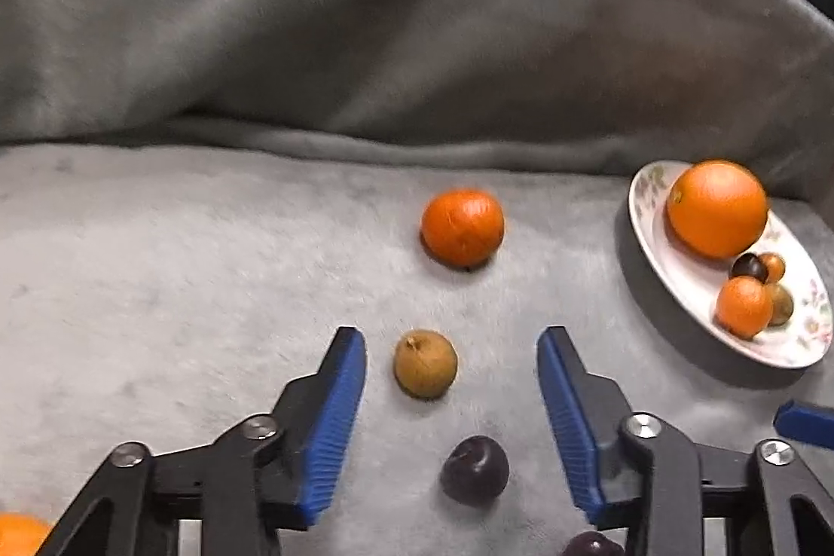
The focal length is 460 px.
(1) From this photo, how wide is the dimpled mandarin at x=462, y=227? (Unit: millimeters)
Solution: 41 millimeters
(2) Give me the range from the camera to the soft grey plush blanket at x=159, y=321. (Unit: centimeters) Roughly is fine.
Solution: 16 centimeters
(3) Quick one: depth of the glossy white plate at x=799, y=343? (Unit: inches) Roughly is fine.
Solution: 9 inches
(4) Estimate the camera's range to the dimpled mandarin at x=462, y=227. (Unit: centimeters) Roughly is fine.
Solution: 22 centimeters
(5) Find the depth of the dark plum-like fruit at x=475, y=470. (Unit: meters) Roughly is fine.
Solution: 0.14 meters
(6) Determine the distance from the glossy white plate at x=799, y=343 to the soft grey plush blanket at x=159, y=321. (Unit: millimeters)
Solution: 346 millimeters
